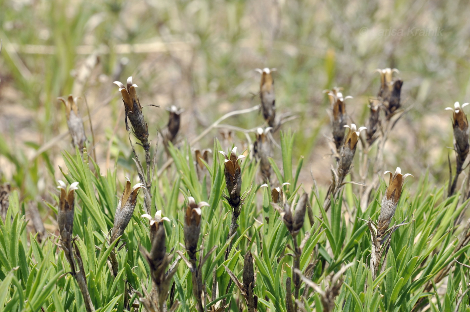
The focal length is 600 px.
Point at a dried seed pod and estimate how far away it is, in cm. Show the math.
Pixel: (134, 112)
Edge pixels: (127, 78), (146, 150)
Apparent size = √((146 − 127)² + (150 − 78)²) = 74 px
Actual size ≈ 2.4 cm
Depth = focal length × actual size ÷ apparent size = 600 × 2.4 ÷ 74 = 19.5 cm
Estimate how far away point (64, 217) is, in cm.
17.2
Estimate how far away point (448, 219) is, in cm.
22.6
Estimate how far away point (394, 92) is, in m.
0.25
